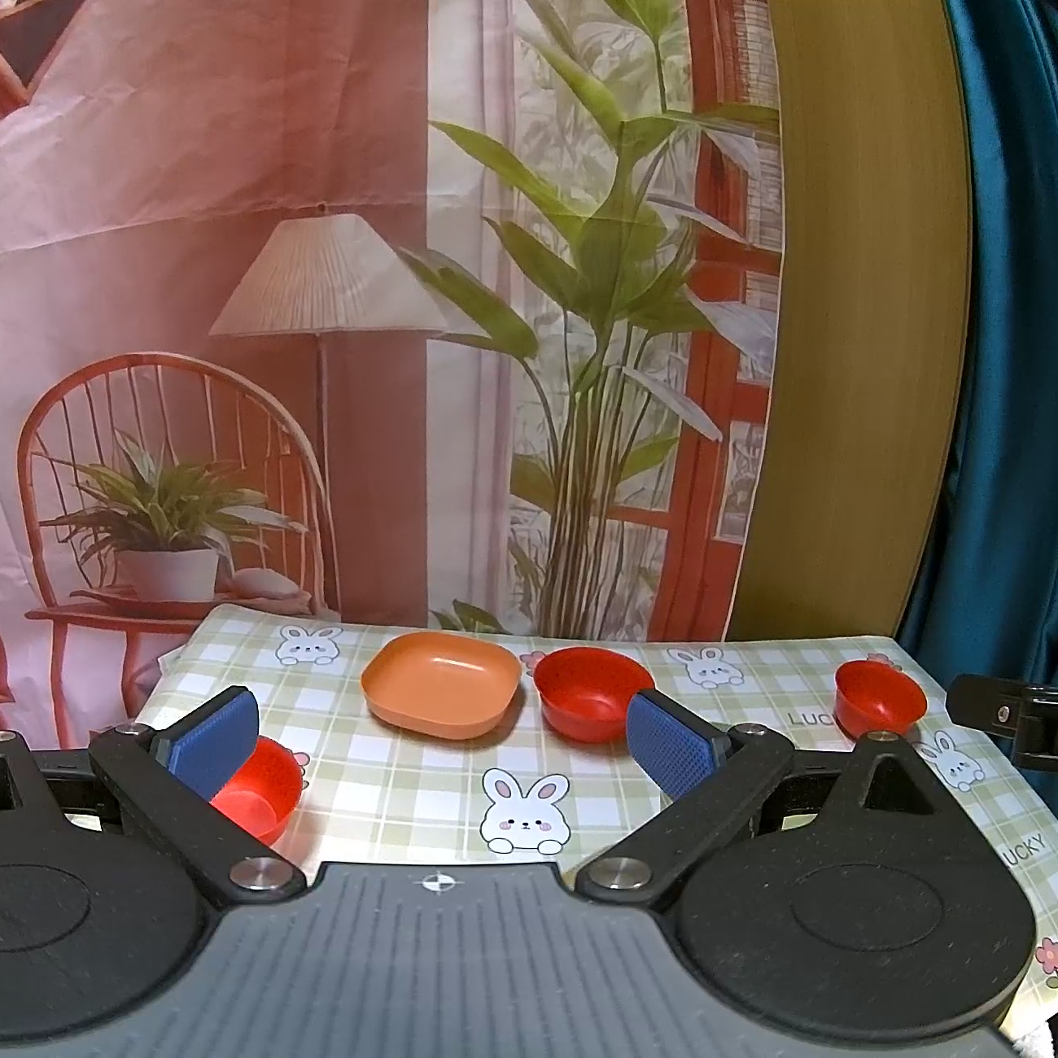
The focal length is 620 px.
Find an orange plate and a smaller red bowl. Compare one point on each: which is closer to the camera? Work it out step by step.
Orange plate: at (440, 684), depth ~ 59.5 cm
Smaller red bowl: at (259, 798), depth ~ 44.1 cm
Comparison: 44.1 < 59.5
Closer: smaller red bowl
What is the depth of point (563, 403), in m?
0.609
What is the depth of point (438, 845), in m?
0.413
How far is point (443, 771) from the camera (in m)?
0.487
